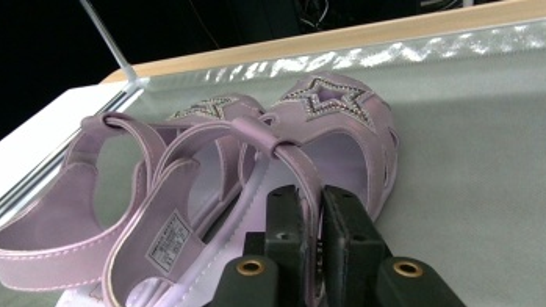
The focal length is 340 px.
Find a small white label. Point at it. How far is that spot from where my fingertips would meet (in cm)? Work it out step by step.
Where the fingertips would meet: at (301, 207), depth ~ 11.2 cm
Small white label: at (168, 245), depth ~ 11.1 cm
Forward = object depth - fingertip depth = 11.1 - 11.2 = -0.1 cm
Right of the fingertips ~ -4.4 cm
Down from the fingertips ~ 1.2 cm
Distance = sqrt(forward**2 + right**2 + down**2) = sqrt((-0.1)**2 + (-4.4)**2 + 1.2**2) = 4.6 cm
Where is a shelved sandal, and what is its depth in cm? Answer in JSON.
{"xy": [337, 115], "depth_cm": 13.3}
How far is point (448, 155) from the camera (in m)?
0.167
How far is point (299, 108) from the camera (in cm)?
13.8
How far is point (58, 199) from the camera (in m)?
0.154
